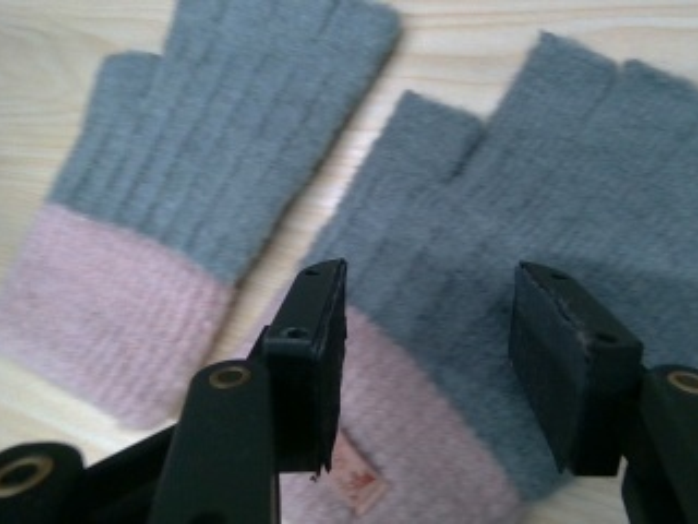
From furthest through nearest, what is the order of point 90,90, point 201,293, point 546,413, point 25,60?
point 25,60 > point 90,90 > point 201,293 > point 546,413

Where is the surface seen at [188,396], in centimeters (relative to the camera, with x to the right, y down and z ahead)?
(-2.2, 1.8, 6.6)

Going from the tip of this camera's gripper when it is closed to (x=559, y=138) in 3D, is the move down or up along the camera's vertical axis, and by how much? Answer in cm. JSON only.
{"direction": "up", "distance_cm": 4.0}

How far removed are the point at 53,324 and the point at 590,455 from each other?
16.0 cm

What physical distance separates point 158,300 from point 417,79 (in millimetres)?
105

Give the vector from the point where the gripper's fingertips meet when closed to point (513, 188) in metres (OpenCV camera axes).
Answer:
(0.028, -0.027, 0.016)

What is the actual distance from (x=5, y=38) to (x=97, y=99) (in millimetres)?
88

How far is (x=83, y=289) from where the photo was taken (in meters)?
0.16

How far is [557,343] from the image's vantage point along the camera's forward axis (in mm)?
75

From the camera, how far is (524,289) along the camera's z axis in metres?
0.09

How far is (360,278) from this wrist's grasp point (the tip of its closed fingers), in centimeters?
2.0

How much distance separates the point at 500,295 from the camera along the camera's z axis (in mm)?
106

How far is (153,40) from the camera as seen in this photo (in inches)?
7.73

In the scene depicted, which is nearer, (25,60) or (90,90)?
(90,90)

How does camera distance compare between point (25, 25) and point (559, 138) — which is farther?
point (25, 25)

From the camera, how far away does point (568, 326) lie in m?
0.07

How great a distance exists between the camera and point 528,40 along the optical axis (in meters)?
0.14

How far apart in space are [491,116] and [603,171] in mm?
34

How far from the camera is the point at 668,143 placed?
0.11 metres

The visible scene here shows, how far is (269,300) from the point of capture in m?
0.15

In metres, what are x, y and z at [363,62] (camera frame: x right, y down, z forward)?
(0.005, -0.064, 0.151)

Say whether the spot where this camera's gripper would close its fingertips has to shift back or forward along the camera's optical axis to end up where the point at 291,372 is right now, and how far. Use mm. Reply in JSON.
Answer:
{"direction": "back", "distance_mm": 40}

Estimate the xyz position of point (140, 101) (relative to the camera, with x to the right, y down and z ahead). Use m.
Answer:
(-0.076, -0.059, 0.179)

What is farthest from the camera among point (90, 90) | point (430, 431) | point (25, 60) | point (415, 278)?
point (25, 60)

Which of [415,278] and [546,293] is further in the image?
[415,278]

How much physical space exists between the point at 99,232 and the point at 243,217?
0.177ft

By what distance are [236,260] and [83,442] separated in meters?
0.09
